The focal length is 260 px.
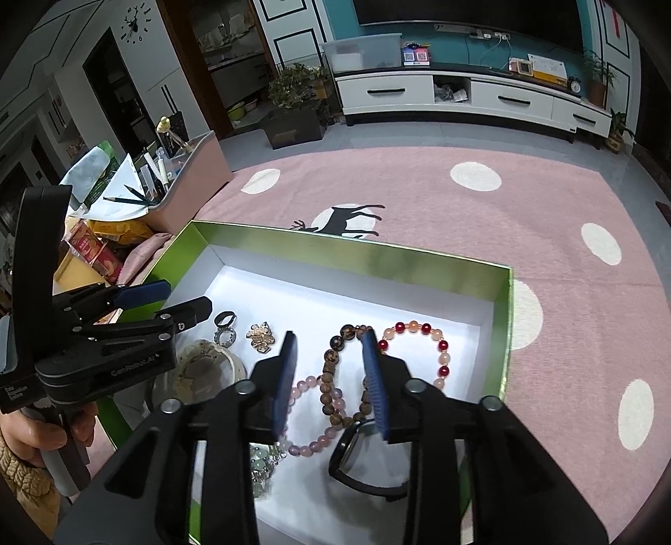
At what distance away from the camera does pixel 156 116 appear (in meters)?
1.963

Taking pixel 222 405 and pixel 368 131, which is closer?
pixel 222 405

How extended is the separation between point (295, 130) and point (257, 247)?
5.115ft

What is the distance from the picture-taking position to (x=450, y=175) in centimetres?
29.7

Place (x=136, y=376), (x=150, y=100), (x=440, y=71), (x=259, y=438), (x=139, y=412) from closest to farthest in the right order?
(x=259, y=438) < (x=136, y=376) < (x=139, y=412) < (x=440, y=71) < (x=150, y=100)

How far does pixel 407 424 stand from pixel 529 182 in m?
0.355

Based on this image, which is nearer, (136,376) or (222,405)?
(222,405)

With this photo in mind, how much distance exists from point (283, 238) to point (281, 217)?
0.141m

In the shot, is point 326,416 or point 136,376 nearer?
point 136,376

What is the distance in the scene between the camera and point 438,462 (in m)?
0.045

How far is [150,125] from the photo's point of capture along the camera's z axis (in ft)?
6.811

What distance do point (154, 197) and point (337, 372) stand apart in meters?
0.398

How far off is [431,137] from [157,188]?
141.9 cm

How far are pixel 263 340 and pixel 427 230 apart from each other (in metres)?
0.189

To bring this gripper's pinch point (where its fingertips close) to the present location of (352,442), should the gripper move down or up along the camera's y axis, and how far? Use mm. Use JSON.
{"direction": "down", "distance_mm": 63}

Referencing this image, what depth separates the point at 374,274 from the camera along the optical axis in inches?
6.92

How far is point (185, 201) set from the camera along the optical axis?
358 mm

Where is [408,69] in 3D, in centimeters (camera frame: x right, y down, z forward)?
(44.6, -118.6, 111.9)

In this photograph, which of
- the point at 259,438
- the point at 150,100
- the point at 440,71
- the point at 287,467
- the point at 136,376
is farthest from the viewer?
the point at 150,100

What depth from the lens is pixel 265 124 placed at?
1.463m

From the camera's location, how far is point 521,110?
3.416 feet

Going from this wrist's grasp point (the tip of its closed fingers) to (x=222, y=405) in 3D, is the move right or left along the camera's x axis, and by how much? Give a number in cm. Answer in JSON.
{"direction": "left", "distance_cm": 3.4}

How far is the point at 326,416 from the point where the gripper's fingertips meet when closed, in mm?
72

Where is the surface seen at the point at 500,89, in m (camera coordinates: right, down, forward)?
(1.012, -1.096, 0.999)

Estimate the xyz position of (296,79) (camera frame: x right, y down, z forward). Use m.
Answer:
(-0.240, -1.306, 1.382)

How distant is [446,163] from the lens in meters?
0.316

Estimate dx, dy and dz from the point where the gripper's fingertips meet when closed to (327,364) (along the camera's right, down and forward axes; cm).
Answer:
(-0.4, 3.0, 5.0)
